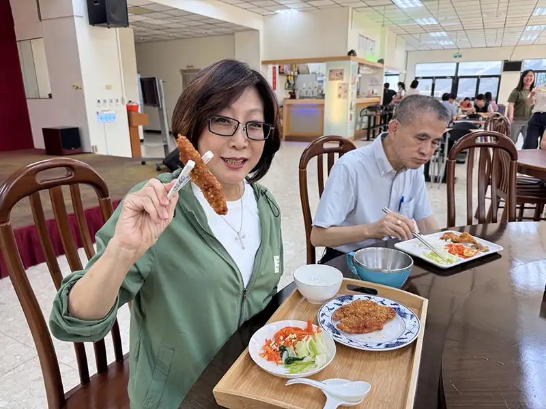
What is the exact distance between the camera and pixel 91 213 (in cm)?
362

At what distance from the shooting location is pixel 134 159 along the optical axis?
653 centimetres

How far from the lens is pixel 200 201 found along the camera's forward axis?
1.03 metres

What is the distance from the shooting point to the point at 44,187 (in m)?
1.12

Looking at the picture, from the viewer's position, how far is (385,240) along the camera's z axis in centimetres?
163

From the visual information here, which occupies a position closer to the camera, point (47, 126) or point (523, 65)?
point (47, 126)

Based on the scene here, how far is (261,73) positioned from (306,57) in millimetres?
10547

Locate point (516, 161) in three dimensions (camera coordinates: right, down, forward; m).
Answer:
(1.34, -0.23, 2.09)

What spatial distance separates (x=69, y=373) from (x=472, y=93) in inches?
816

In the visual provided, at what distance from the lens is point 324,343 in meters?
0.79

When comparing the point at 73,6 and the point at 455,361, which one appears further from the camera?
the point at 73,6

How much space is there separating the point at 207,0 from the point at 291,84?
4.62m

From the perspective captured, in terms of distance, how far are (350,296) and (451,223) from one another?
1.30 metres

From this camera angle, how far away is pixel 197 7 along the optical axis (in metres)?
8.56

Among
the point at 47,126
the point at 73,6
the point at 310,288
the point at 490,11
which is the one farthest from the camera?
the point at 490,11

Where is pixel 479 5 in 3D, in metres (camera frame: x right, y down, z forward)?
(4.95, -4.79, 9.10)

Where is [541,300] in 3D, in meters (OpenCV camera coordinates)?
(0.69, 0.25, 0.98)

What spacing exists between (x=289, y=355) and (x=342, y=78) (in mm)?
10826

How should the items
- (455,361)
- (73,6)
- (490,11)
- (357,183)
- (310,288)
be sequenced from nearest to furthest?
1. (455,361)
2. (310,288)
3. (357,183)
4. (73,6)
5. (490,11)

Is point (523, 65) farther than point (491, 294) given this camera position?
Yes

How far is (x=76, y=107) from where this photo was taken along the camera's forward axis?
23.1 ft

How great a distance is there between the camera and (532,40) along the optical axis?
49.0ft

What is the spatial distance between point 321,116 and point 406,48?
916 cm
